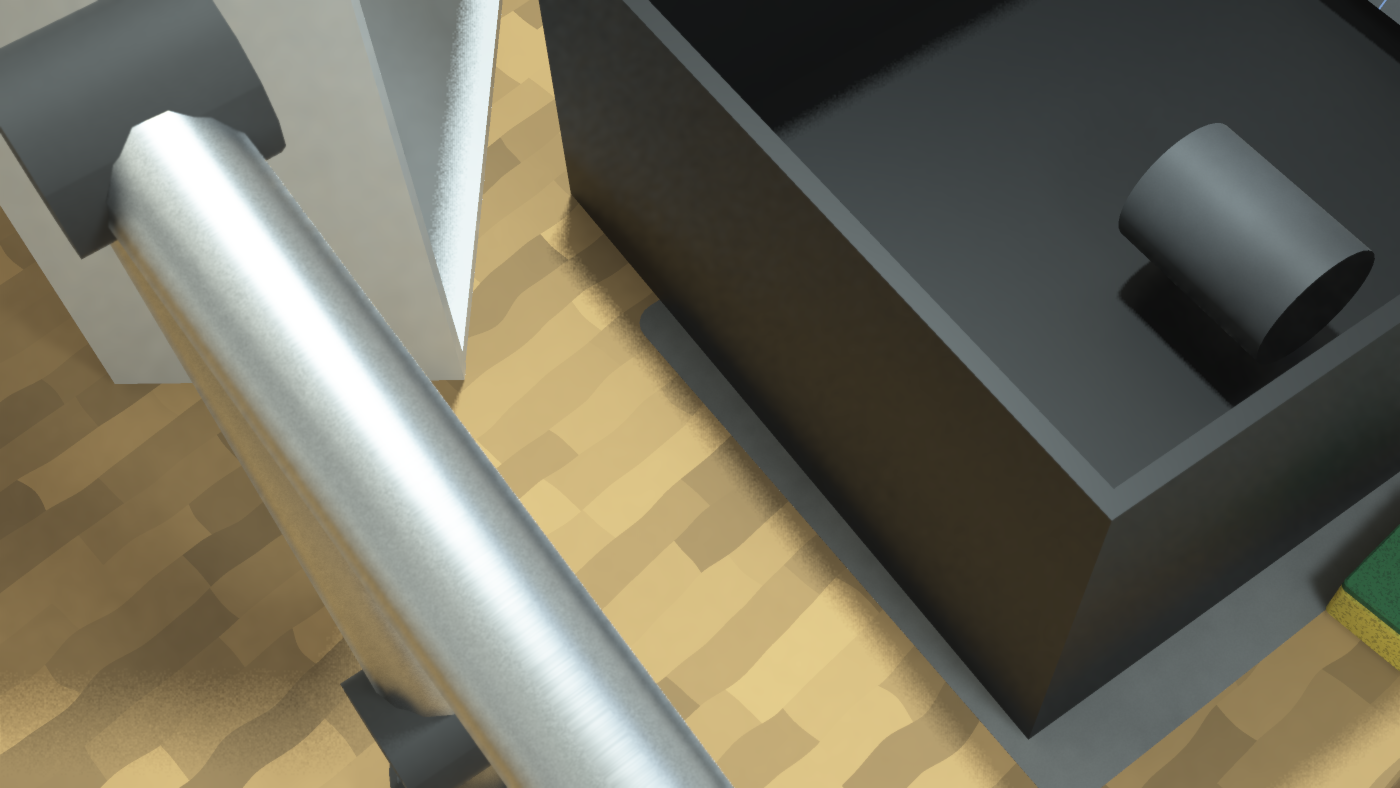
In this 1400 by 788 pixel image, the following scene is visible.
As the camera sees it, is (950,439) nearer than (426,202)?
Yes

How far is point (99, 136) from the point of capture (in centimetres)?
44.2

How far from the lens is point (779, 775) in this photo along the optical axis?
753 mm

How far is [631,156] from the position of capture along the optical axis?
81.2cm

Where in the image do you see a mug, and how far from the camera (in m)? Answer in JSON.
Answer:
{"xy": [1244, 242], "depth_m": 0.789}

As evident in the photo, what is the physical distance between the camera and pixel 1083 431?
33.04 inches

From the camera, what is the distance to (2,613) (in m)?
0.812

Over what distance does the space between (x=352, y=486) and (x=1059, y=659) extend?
0.360 meters

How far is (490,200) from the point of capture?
93.9 cm

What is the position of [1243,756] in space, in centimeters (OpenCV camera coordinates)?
(24.9, 16.6, 74.9)

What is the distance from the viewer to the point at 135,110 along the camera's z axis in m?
0.445

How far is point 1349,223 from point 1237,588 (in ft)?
0.785

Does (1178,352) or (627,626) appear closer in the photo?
(627,626)

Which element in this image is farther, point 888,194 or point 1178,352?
point 888,194

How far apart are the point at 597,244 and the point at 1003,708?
34.2 cm

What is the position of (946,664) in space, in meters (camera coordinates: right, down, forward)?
(0.117, 0.129, 0.778)

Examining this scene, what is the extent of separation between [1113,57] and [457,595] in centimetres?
68.7

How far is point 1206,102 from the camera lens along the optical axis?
95.3 centimetres
